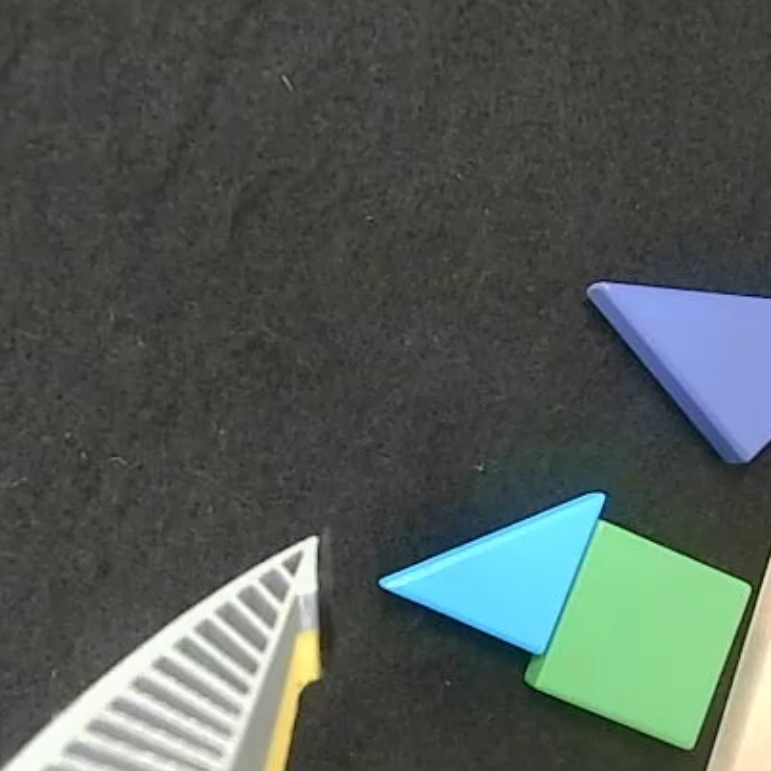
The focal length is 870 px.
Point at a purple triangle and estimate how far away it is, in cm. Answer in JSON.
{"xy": [743, 354], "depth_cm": 17.4}
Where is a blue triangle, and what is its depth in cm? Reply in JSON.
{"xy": [502, 571], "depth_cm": 16.4}
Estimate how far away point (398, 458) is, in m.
0.170
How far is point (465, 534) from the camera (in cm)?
17.2
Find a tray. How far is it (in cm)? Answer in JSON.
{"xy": [762, 689], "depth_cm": 17.6}
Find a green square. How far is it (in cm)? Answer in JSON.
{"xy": [643, 634], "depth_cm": 16.7}
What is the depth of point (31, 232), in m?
0.162
